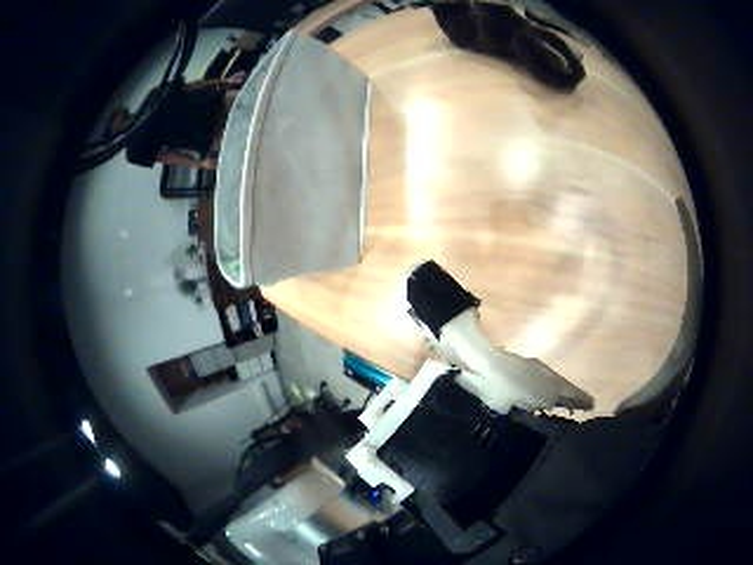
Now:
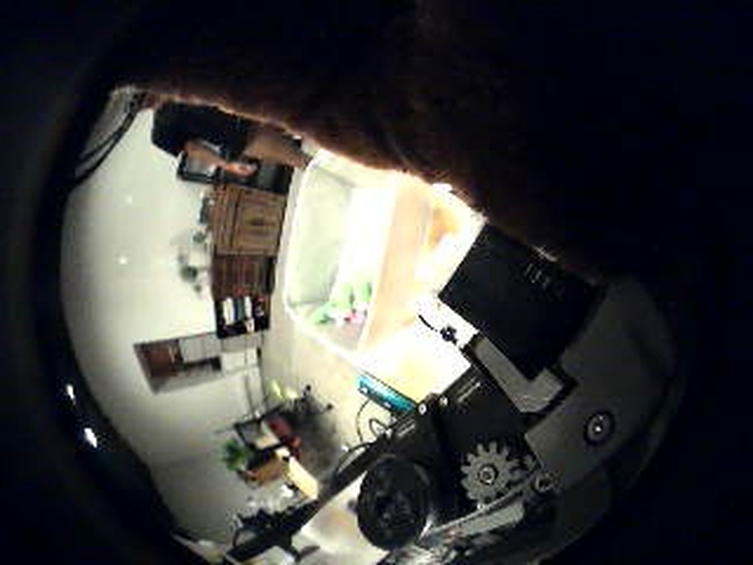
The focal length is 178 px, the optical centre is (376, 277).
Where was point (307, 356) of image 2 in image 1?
[316, 351]
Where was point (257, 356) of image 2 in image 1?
[272, 360]
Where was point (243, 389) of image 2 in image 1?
[263, 395]
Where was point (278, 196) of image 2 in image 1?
hidden
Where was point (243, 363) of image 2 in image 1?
[259, 369]
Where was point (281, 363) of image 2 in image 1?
[296, 363]
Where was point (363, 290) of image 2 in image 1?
hidden
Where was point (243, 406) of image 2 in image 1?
[265, 412]
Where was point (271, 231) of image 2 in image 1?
hidden
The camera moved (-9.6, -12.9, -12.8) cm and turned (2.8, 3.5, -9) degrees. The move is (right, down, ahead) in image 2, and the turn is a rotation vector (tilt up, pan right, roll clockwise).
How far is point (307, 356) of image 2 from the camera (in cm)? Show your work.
Same point in image 1: (316, 351)
Lens distortion: too large to triangulate
Estimated depth ~ 190.0 cm
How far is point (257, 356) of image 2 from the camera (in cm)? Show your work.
Same point in image 1: (272, 360)
Lens distortion: too large to triangulate
Estimated depth ~ 269.4 cm
